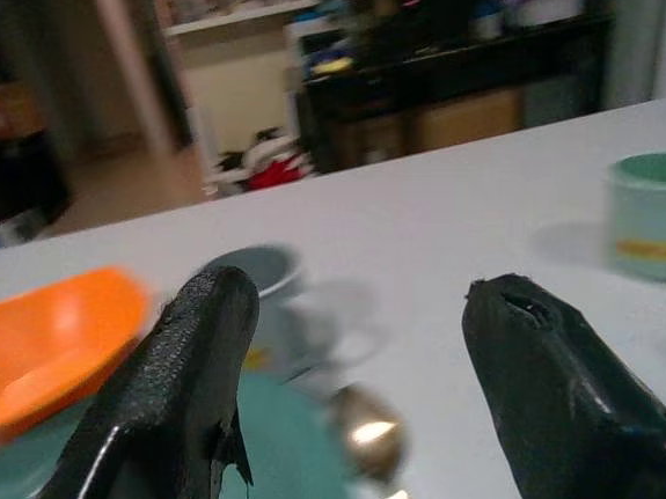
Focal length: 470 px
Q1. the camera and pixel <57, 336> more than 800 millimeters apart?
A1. no

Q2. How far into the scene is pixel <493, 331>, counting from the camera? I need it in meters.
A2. ~0.088 meters

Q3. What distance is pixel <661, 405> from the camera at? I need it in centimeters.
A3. ~6.3 centimeters

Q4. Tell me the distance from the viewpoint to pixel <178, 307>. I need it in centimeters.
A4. ~7.7 centimeters

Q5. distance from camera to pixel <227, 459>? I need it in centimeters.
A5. ~7.8 centimeters

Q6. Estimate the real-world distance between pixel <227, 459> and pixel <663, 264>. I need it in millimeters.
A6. ~405 millimeters

